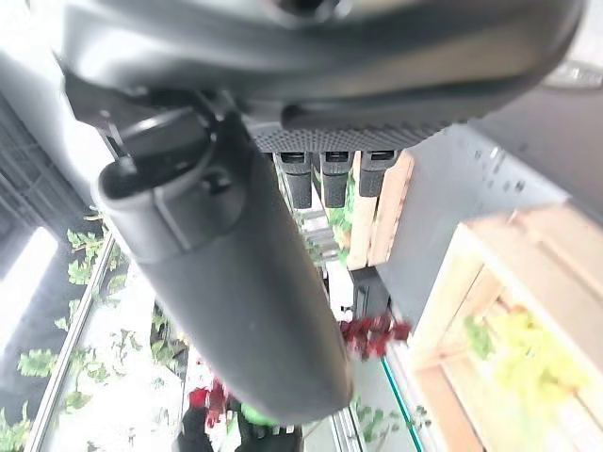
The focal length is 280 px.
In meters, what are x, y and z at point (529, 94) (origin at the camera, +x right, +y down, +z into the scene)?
(0.412, -0.247, 0.506)

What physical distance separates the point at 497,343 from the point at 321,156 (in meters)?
0.48

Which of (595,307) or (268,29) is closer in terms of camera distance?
(268,29)

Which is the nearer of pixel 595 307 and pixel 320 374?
pixel 320 374

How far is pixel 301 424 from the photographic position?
0.07m

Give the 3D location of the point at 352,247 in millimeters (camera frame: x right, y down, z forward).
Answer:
(145, 39, 777)

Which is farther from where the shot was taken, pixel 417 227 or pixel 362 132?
pixel 417 227

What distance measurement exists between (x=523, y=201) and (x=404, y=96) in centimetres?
42.3

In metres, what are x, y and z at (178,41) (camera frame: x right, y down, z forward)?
(-0.018, -0.028, 0.041)

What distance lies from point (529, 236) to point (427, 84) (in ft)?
1.15

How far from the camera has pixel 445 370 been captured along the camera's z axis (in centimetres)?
57.5

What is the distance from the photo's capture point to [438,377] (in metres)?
0.57

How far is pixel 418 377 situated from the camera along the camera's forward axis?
577 mm

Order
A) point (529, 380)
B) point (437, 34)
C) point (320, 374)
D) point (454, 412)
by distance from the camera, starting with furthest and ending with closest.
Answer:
1. point (454, 412)
2. point (529, 380)
3. point (320, 374)
4. point (437, 34)

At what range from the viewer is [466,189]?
0.47 metres

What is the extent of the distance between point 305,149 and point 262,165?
0.04 m

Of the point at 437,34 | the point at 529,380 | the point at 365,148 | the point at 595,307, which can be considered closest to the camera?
the point at 437,34

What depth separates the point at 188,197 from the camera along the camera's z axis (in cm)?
4.8

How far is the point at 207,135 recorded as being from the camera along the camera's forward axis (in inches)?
2.00

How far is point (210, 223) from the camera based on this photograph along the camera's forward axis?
5.0 cm

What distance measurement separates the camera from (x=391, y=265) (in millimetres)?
840

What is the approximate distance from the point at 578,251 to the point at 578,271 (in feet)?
0.09

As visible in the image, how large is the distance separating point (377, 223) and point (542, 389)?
0.44 metres
